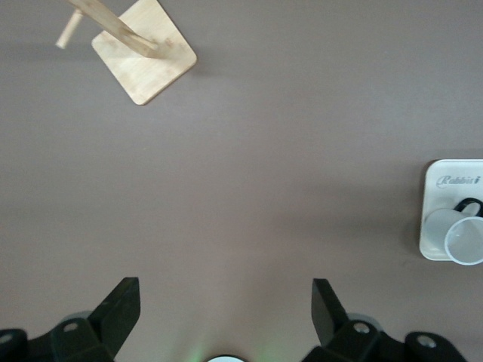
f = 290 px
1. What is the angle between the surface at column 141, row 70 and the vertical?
~90°
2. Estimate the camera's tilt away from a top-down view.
~8°
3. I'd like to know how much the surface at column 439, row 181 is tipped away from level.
~1°
